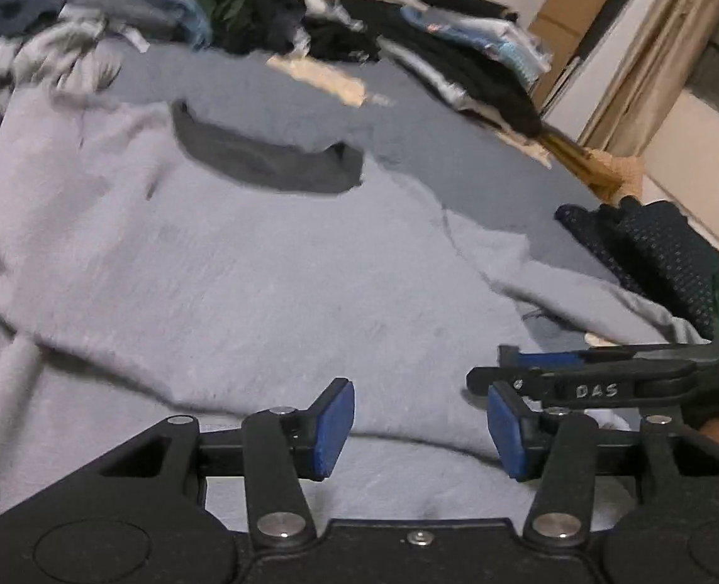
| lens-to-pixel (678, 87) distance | 140 centimeters |
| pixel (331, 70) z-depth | 88 centimeters |
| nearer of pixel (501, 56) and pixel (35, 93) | pixel (35, 93) |
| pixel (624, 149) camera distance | 160 centimeters |
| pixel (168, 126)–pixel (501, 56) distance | 88 centimeters |
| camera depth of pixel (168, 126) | 41 centimeters |
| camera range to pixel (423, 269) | 42 centimeters |
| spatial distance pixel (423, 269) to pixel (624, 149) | 164 centimeters |
